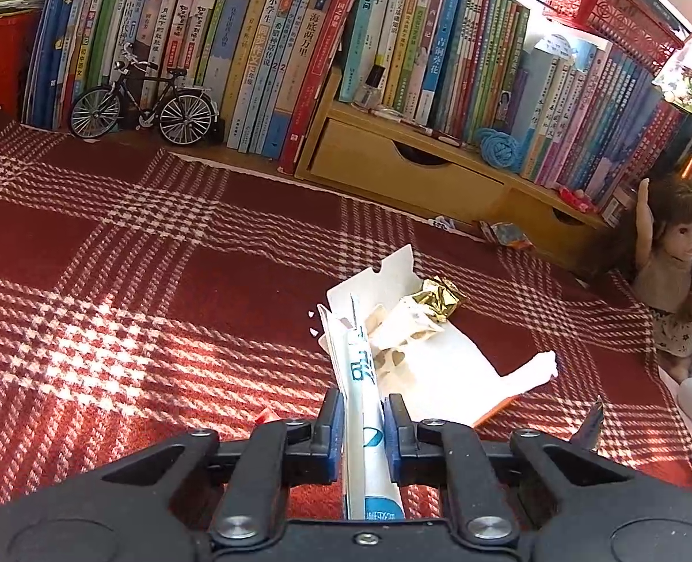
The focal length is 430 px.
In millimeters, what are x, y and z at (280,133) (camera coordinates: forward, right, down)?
(493, -80, -178)

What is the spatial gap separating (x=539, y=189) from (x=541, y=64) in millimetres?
169

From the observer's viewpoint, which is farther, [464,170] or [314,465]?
[464,170]

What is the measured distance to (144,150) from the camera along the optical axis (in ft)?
1.361

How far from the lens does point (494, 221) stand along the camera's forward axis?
1.784 feet

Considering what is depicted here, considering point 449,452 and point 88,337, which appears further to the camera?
point 88,337

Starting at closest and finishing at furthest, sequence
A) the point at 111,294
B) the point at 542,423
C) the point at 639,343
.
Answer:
the point at 111,294 < the point at 542,423 < the point at 639,343

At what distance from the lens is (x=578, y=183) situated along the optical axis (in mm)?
561

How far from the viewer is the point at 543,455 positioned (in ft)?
0.258

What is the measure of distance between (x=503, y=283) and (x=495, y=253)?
6.2 centimetres

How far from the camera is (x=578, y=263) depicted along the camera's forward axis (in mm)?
580

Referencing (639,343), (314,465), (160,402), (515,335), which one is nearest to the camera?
(314,465)

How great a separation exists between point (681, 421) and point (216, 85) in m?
0.694

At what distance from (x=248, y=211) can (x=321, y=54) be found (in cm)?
19.0

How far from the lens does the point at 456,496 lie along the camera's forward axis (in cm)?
6.6

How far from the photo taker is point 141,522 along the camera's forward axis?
2.13 inches

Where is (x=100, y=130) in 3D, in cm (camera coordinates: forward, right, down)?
(41.5, -28.4, -17.5)

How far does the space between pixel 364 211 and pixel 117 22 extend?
1.205 ft

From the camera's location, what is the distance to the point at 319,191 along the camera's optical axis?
471 mm

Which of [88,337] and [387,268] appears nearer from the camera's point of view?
[88,337]

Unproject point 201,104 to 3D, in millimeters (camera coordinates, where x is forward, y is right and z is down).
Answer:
(451, -169, -206)

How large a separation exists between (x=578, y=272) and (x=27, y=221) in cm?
67.8

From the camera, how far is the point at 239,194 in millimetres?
413
